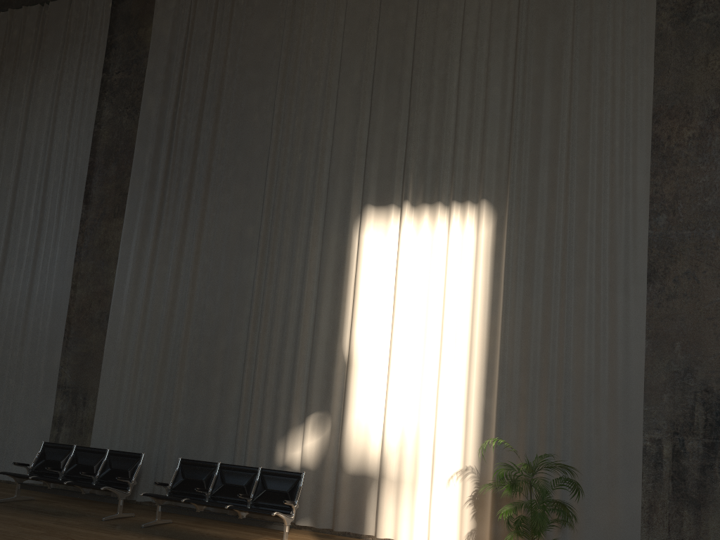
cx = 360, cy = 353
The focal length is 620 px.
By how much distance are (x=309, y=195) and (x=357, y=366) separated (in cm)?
263

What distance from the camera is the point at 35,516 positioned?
7564 millimetres

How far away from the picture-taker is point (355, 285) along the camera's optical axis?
328 inches

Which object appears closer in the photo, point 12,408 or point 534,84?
point 534,84

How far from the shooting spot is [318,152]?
881 centimetres

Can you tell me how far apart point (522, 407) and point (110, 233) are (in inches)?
285

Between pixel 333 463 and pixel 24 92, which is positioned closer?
pixel 333 463

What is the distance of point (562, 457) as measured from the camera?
7114 mm

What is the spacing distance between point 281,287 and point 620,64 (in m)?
5.16

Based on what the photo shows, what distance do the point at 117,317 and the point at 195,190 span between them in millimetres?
2342

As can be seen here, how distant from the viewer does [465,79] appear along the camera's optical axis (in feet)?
27.0

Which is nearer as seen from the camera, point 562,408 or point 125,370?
point 562,408

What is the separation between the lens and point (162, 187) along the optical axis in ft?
32.0

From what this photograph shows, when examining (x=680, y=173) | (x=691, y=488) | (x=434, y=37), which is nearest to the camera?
(x=691, y=488)

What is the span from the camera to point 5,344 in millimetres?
10459

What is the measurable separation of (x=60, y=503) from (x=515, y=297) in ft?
22.3

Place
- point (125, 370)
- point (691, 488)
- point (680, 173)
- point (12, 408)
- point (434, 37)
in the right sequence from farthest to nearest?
point (12, 408) → point (125, 370) → point (434, 37) → point (680, 173) → point (691, 488)

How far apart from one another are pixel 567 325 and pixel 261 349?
4086 millimetres

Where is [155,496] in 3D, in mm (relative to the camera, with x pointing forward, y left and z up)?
(7327, 2422, -1698)

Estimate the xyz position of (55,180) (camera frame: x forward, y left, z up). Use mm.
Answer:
(10625, 5229, 2978)

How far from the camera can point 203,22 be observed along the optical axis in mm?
9996

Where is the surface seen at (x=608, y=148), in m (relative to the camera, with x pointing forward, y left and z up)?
(7.48, -3.01, 2.48)

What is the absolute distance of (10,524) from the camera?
697 cm
